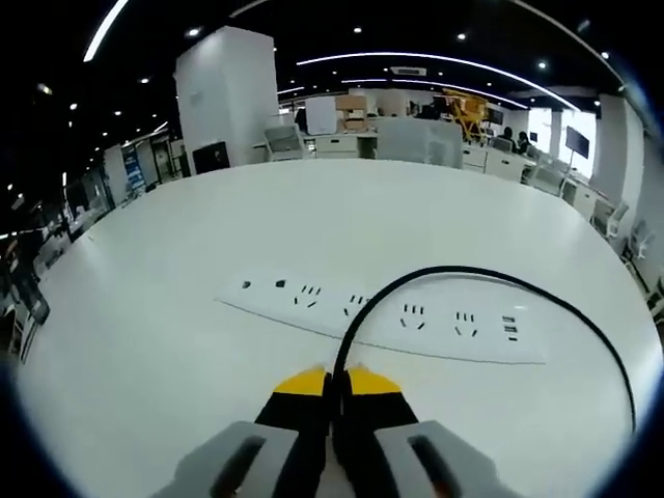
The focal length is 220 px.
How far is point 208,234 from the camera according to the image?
0.961 feet

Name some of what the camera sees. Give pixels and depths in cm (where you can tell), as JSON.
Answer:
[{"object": "white counter", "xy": [156, 343], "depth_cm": 13.8}, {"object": "flat white power strip", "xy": [441, 328], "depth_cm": 14.1}, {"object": "thin black data cable", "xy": [457, 270]}]

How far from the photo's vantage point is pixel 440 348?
128 millimetres

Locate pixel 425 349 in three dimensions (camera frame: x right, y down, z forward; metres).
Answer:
(0.060, 0.057, 0.130)

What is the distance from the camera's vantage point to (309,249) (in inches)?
9.27

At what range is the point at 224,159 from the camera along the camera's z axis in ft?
6.677

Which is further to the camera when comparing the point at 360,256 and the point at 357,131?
the point at 357,131

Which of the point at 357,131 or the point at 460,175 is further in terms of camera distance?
the point at 357,131

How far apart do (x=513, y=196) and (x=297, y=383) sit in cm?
57.0

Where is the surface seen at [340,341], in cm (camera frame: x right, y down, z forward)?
(0.4, 5.3, 14.2)

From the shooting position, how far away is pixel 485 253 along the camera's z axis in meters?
0.208

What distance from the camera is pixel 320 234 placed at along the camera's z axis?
0.260 meters

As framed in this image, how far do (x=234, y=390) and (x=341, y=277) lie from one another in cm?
12.8

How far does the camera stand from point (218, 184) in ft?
1.912

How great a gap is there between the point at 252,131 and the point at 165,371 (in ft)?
9.305

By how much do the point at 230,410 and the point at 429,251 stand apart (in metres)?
0.226

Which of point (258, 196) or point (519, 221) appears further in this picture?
point (258, 196)

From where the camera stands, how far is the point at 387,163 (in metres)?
0.583
